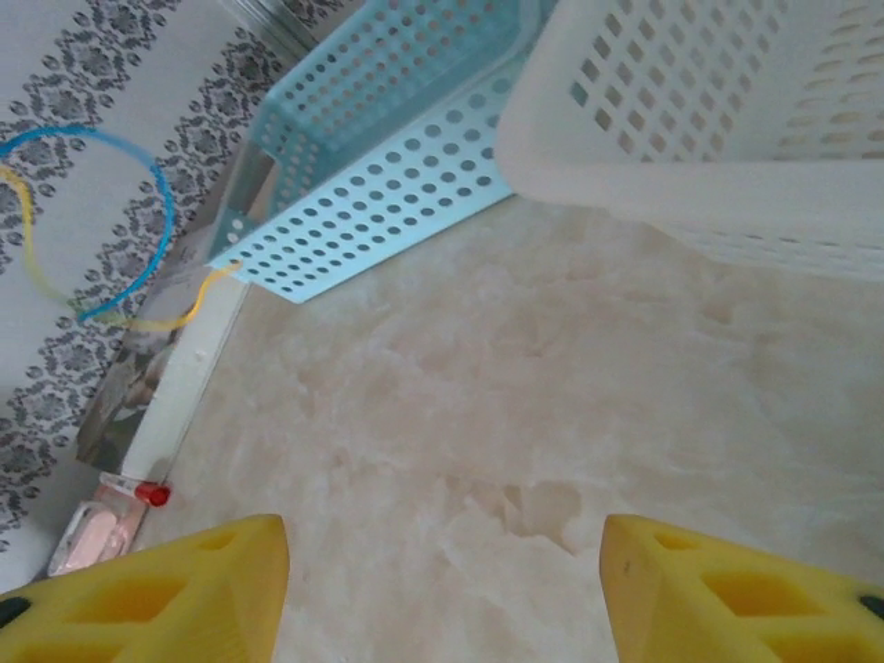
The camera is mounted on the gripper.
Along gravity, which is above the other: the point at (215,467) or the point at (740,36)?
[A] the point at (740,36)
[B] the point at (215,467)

A

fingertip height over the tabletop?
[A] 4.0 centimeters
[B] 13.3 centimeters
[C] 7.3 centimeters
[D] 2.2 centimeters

B

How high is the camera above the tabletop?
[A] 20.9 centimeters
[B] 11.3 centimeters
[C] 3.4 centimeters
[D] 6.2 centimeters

A

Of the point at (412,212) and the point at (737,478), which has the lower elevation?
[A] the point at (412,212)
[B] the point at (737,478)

B

